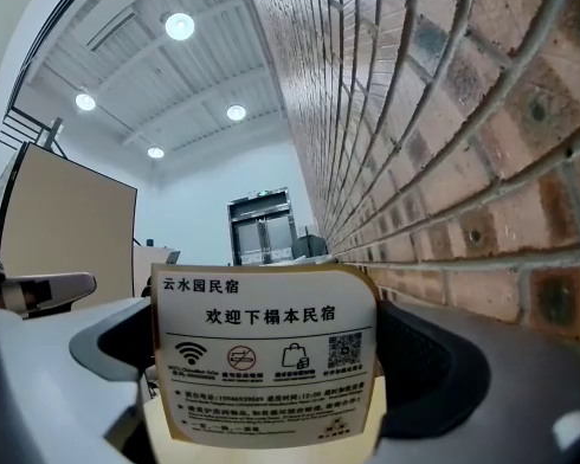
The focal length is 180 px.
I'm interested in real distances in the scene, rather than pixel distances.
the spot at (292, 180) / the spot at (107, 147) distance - 6.2m.
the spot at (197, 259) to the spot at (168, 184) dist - 3.3m.
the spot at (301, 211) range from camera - 5.0m.
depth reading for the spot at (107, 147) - 3.5m.
